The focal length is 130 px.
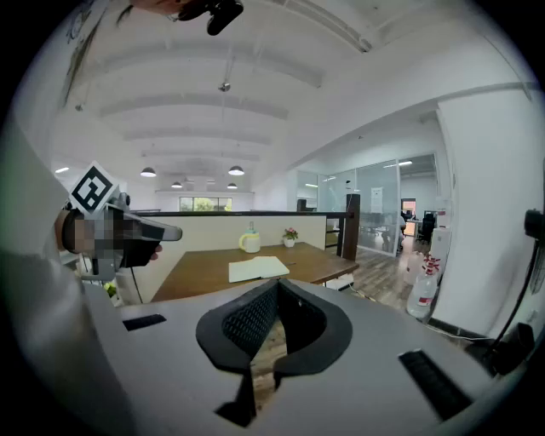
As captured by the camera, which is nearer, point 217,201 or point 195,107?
point 195,107

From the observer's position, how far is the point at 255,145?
4.394 m

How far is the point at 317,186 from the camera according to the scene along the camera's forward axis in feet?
14.532

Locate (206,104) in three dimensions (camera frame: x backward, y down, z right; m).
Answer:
(-2.349, -2.789, -1.787)

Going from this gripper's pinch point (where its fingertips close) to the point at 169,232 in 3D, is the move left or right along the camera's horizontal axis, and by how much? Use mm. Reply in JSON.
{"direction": "left", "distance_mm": 155}

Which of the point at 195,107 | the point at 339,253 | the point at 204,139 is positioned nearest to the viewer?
the point at 339,253

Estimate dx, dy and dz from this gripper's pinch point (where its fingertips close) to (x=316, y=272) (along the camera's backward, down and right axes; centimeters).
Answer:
(-49.0, 23.0, 19.6)

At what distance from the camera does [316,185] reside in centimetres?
442.4

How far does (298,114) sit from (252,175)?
149.10 inches

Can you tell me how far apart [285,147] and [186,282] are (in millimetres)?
3781

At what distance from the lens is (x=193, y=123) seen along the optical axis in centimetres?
289.1

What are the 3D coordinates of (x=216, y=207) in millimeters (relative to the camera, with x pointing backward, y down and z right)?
(-5636, -409, -2860)

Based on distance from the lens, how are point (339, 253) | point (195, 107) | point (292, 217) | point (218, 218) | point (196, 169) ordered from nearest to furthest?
point (218, 218), point (292, 217), point (339, 253), point (195, 107), point (196, 169)

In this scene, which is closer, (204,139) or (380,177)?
(380,177)

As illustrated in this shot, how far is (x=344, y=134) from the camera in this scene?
158.0cm

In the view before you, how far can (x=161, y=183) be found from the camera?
459.8cm

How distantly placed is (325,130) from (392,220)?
8.388 ft

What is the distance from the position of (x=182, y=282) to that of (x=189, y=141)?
5.097m

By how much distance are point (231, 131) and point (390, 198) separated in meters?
4.963

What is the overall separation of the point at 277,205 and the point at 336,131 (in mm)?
3004

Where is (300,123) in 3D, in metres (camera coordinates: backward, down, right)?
(-2.678, -2.214, 0.524)

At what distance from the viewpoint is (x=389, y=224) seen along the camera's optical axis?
2570 millimetres

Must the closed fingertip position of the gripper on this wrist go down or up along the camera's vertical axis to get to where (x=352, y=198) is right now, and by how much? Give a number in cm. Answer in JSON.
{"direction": "up", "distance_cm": 29.0}

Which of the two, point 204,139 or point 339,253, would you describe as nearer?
point 339,253

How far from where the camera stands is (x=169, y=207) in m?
4.716

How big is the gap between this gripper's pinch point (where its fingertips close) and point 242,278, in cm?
49.8

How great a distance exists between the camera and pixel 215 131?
3472 mm
